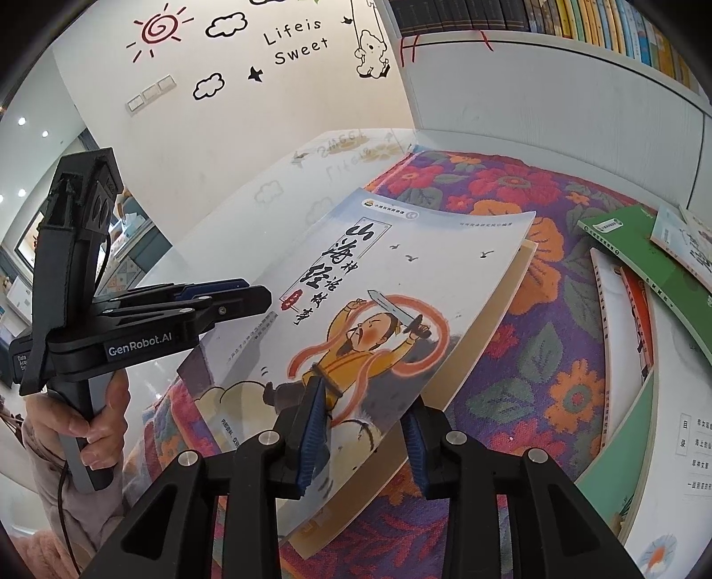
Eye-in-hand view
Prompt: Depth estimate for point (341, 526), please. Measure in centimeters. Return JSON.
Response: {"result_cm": 9.6}

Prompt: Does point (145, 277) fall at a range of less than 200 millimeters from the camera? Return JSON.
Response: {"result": false}

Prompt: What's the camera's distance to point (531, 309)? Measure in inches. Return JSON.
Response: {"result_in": 5.9}

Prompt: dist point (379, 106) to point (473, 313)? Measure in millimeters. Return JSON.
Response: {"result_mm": 2074}

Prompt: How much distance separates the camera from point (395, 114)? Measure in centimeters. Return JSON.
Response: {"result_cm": 167.2}

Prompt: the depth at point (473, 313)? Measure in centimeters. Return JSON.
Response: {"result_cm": 11.5}

